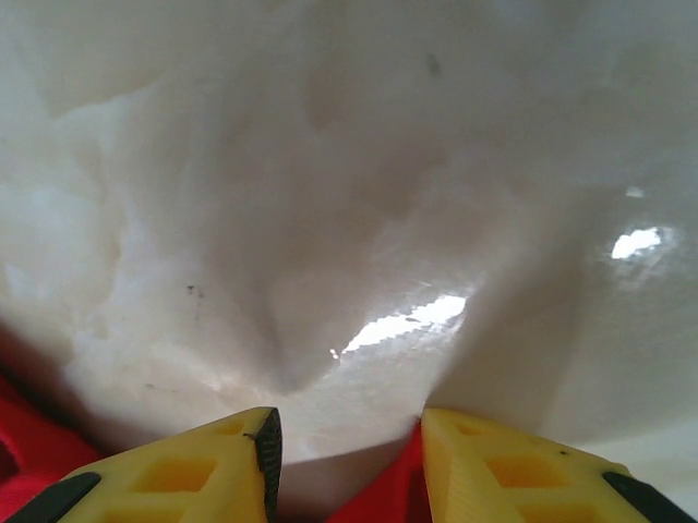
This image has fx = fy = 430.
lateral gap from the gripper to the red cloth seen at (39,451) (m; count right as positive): -0.079
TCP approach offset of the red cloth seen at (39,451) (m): 0.008
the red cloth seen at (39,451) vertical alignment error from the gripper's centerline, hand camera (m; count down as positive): +0.017
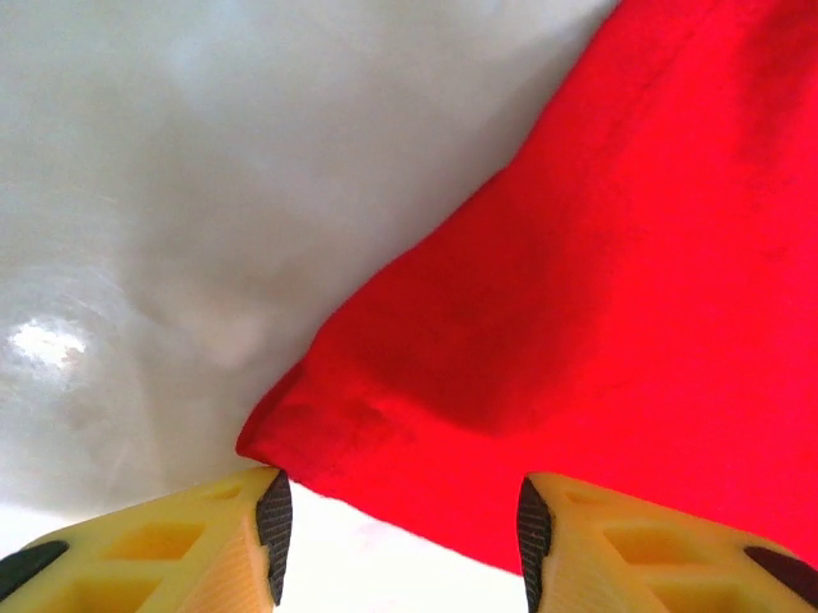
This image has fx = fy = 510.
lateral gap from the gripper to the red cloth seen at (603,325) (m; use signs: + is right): +0.041
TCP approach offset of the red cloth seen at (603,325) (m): 0.024
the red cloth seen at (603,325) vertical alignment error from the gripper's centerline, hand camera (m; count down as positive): -0.023
